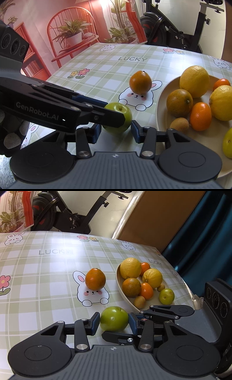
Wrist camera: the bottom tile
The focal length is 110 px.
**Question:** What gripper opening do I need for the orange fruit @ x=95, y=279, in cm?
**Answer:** 4.2

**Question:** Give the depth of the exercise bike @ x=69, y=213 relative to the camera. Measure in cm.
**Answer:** 59.2

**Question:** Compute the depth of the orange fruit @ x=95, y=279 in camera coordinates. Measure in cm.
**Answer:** 20.0

